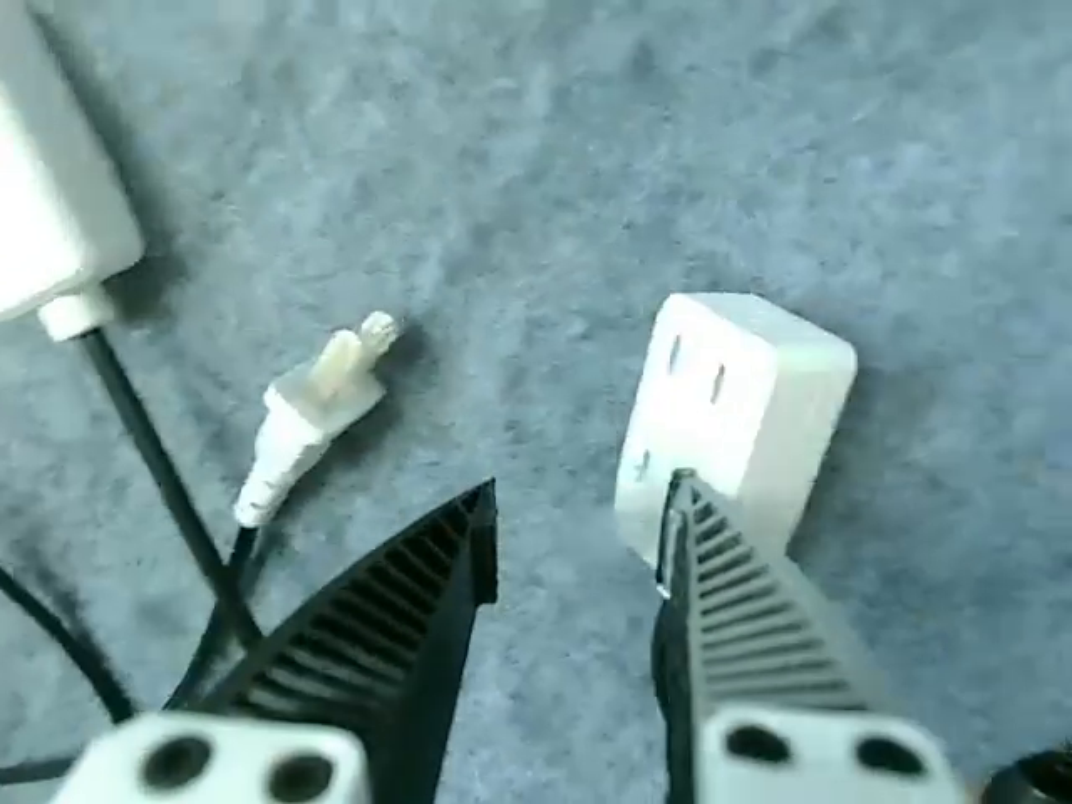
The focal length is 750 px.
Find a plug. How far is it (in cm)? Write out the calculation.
Pixel: (329, 392)
Opposite edges: (273, 382), (334, 437)
Span in pixels = sqrt((334 - 273)**2 + (437 - 382)**2) = 82 px
True span ~ 1.4 cm
Depth = focal length * true span / span in pixels = 750 * 1.4 / 82 = 12.8 cm
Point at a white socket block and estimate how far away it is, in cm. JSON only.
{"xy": [72, 235], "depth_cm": 13.1}
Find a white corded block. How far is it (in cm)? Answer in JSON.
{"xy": [742, 392], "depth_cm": 12.1}
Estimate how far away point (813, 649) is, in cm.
8.9
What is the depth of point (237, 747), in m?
0.07
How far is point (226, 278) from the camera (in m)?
0.15
